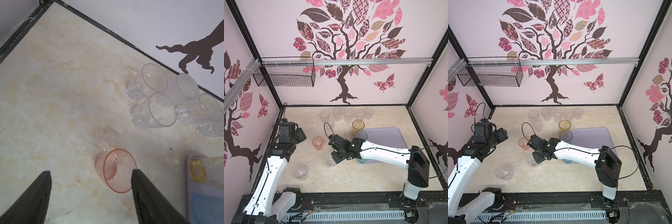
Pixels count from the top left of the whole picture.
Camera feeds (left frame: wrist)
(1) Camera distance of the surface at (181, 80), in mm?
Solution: 390
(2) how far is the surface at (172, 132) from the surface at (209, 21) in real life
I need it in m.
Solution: 0.342
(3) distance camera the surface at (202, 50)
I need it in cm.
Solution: 51.4
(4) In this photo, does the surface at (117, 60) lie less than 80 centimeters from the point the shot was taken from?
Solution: Yes
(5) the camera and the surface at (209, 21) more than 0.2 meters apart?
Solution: Yes
